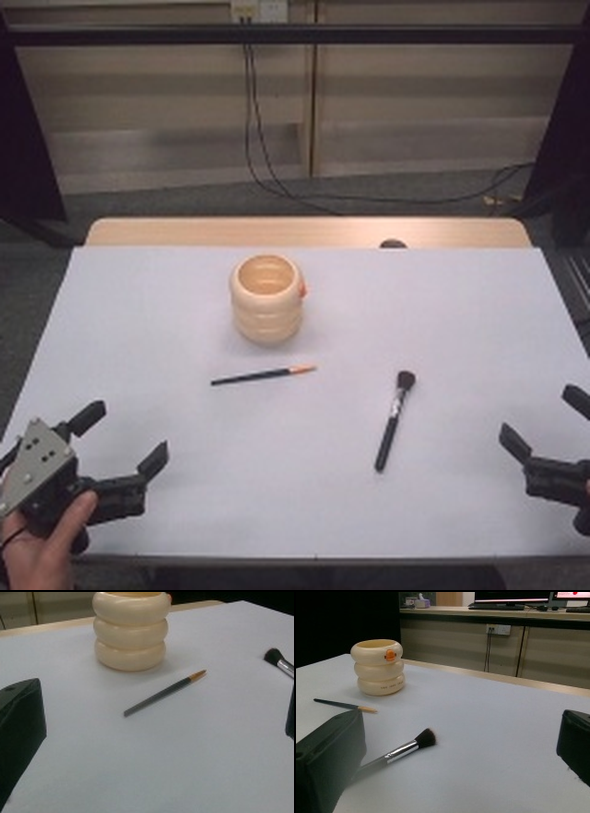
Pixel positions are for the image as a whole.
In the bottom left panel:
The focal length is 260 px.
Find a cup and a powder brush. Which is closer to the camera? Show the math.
Cup: pixel (131, 627), depth ~ 31.9 cm
Powder brush: pixel (281, 664), depth ~ 37.5 cm
Compare the depths: 31.9 < 37.5
Closer to the camera: cup
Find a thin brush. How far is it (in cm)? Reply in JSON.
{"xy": [164, 692], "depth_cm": 30.7}
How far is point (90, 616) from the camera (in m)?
1.731
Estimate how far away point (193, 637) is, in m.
0.470
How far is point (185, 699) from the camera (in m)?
0.302
